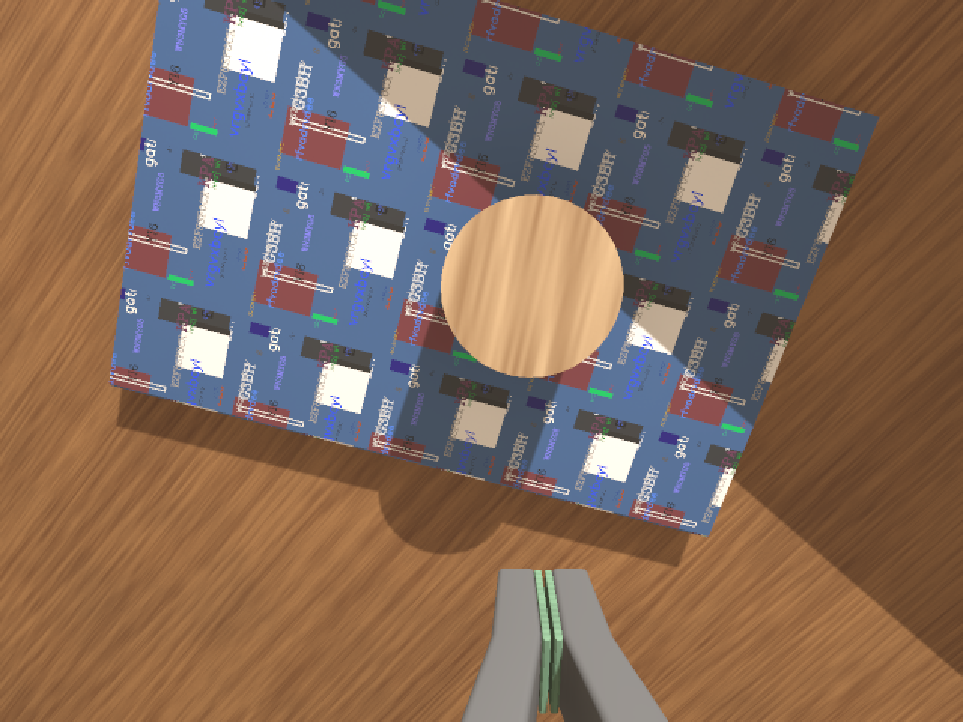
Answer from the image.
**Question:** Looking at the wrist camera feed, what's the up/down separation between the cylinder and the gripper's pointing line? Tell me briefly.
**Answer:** Approximately 7.1 cm up.

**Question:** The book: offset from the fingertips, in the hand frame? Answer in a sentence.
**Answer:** Move the gripper 5.3 cm to the left, 9.2 cm up and 8.8 cm forward.

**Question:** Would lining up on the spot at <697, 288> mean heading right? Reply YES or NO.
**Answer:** YES

